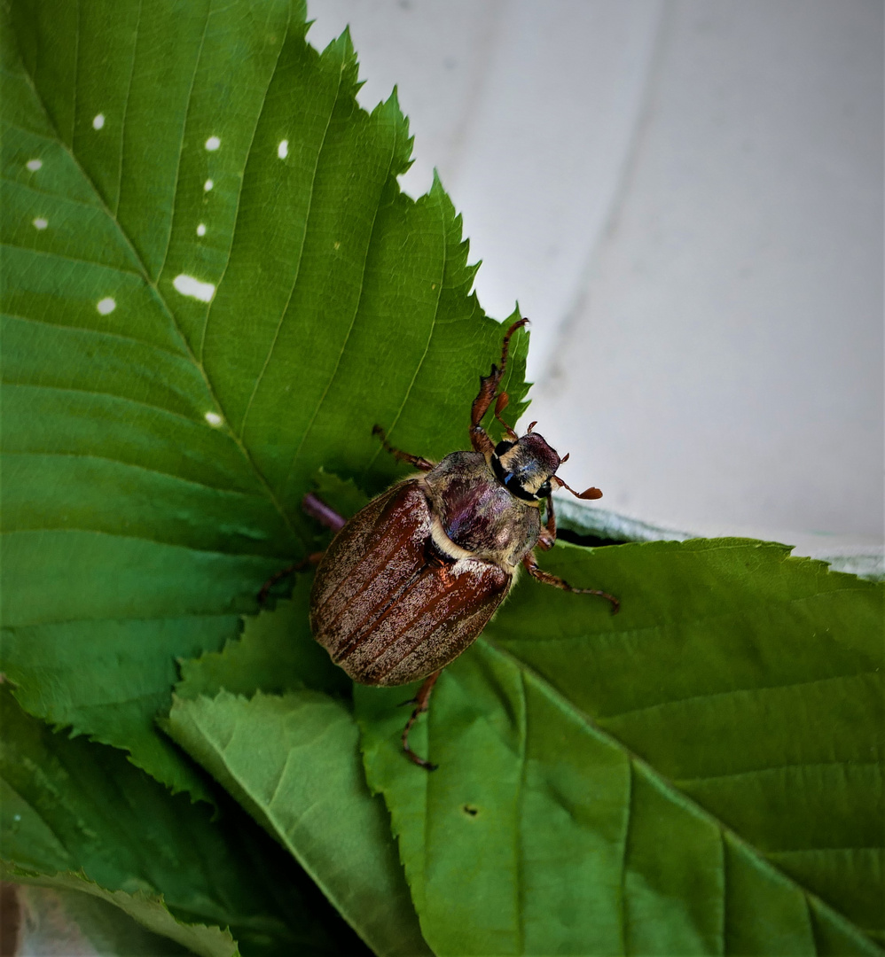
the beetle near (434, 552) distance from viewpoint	4.3 in
